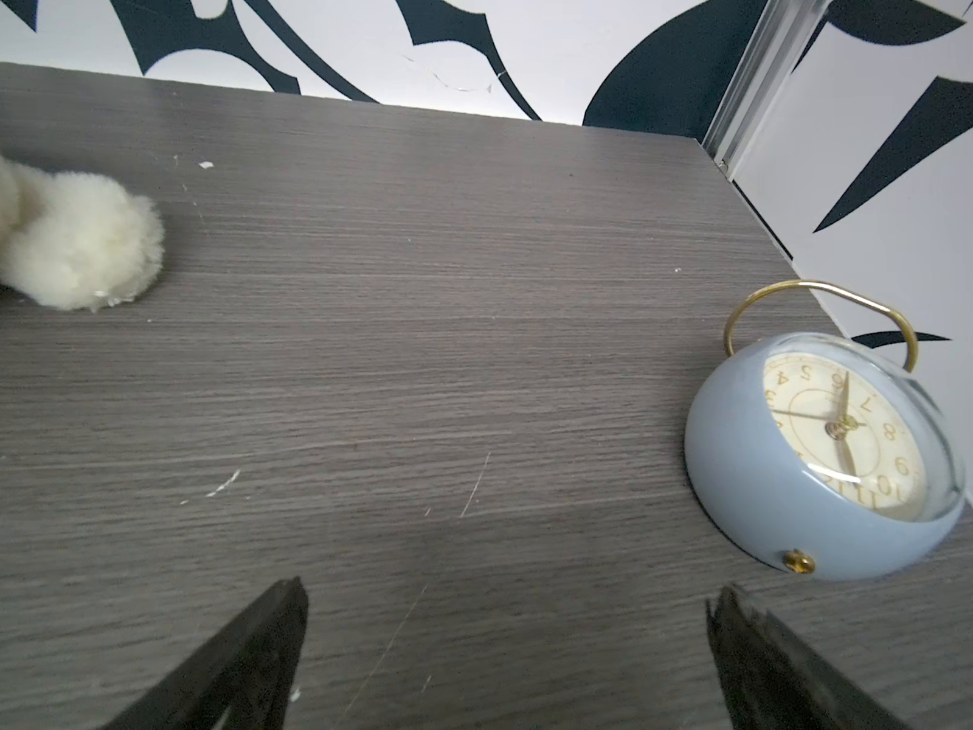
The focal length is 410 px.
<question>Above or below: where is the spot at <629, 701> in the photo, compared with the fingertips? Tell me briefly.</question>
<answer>The spot at <629, 701> appears below the fingertips in the photo.</answer>
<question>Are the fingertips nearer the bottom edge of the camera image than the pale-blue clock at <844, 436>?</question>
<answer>Yes.</answer>
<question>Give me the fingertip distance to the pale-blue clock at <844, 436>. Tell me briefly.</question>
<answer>Measured at the fingertips, my distance to the pale-blue clock at <844, 436> is 131 mm.</answer>
